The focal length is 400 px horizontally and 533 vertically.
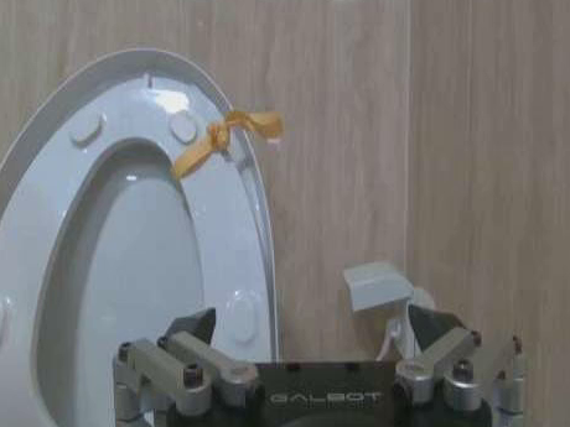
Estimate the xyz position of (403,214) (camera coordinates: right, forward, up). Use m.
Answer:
(0.252, 0.840, -0.002)

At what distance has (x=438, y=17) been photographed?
2.282ft

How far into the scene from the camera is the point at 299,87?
2.716 feet

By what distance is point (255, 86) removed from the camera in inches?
32.40

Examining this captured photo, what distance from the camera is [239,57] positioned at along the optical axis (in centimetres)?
81.7

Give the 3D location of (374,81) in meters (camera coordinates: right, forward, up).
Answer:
(0.190, 0.834, 0.212)

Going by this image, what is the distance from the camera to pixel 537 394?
0.427 m

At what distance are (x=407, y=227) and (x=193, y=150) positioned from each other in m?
0.500

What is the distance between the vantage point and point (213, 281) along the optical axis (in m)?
0.491

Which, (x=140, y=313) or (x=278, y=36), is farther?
(x=278, y=36)

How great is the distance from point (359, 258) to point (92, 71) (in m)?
0.559

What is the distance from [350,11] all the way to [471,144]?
370 millimetres

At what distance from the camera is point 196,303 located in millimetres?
544

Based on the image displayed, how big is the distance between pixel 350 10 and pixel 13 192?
649mm

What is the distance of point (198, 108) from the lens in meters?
0.547

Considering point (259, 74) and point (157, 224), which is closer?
point (157, 224)

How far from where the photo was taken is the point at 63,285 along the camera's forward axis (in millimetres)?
523

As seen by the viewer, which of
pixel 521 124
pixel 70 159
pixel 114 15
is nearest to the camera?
pixel 521 124

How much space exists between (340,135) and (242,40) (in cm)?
25.2

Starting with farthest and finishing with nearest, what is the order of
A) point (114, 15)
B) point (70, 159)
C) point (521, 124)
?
point (114, 15)
point (70, 159)
point (521, 124)

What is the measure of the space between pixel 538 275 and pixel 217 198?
0.383 metres

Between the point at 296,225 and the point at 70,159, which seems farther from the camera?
the point at 296,225

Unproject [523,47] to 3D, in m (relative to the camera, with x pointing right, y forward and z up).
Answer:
(0.286, 0.459, 0.150)
